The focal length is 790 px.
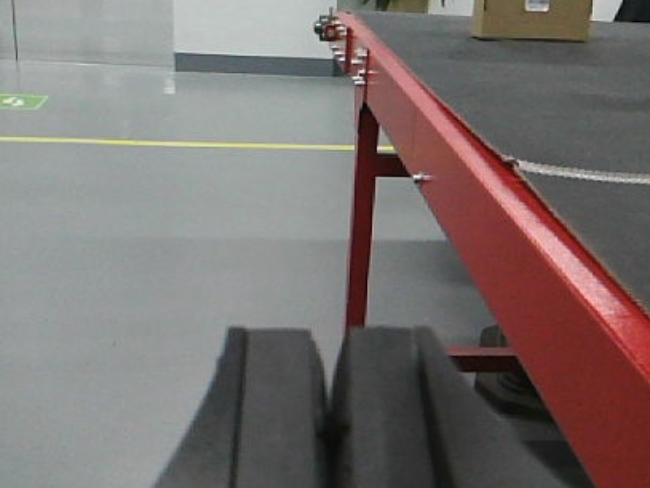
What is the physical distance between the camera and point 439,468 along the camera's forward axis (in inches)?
3.67

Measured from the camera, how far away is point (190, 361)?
5.821ft

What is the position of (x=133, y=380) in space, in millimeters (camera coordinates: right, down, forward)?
(-397, 282, 1702)

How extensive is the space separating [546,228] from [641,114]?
0.461 meters

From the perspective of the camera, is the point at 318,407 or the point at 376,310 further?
the point at 376,310

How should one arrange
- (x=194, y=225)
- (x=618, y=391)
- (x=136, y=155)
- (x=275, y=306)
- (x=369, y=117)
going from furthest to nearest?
1. (x=136, y=155)
2. (x=194, y=225)
3. (x=275, y=306)
4. (x=369, y=117)
5. (x=618, y=391)

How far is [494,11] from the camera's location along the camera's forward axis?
1.575 metres

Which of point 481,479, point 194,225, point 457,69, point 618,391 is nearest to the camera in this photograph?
point 481,479

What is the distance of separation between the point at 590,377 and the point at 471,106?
0.636 m

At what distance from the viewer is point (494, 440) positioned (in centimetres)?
9.7

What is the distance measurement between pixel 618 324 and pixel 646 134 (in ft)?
1.689

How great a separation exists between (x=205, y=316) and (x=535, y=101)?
1.098 m

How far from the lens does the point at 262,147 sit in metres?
3.206

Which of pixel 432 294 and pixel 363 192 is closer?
pixel 363 192

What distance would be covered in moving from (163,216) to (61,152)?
76.8cm

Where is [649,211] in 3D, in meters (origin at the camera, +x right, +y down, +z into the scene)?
(0.290, -0.030, 0.716)

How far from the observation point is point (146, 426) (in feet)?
5.160

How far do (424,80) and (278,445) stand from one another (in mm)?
1145

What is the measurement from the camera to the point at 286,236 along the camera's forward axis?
2403 mm

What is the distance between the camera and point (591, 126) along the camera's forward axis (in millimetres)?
975

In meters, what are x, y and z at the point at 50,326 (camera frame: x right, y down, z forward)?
(-0.629, 0.187, 1.873)

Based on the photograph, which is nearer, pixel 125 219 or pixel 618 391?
pixel 618 391

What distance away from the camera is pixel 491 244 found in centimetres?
73.5
